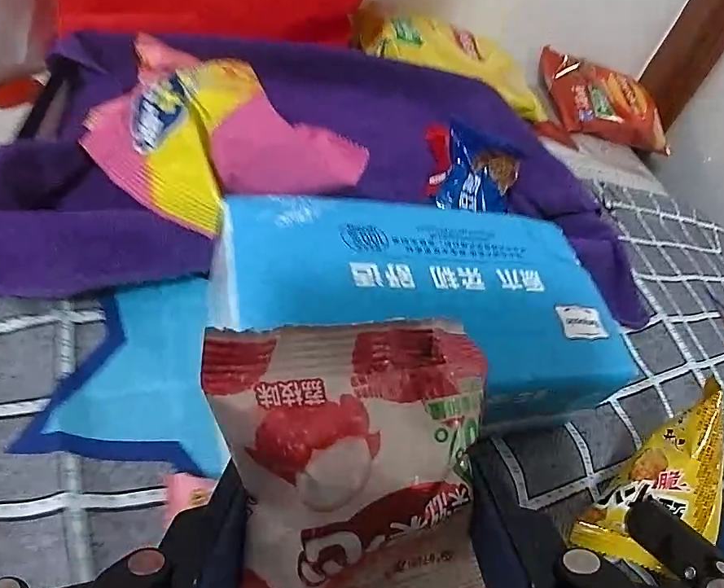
**I want to know how far the spot at 133,498 is from the camera.
1. 6 centimetres 2. 4 centimetres 3. 15 centimetres 4. 10 centimetres**
3.

**Which of the spot at 563,120 or the spot at 421,151 is the shorter distance from the camera?
1. the spot at 421,151 2. the spot at 563,120**
1.

**34 centimetres — is the spot at 594,54 closer than that to the camera?
1. No 2. Yes**
1.

**Depth comparison between the spot at 406,261 and the spot at 68,187: which is farther?
1. the spot at 68,187 2. the spot at 406,261**
1.

**Estimate how far from the lens the spot at 87,524 is.
1. 13 centimetres 2. 21 centimetres**
1.

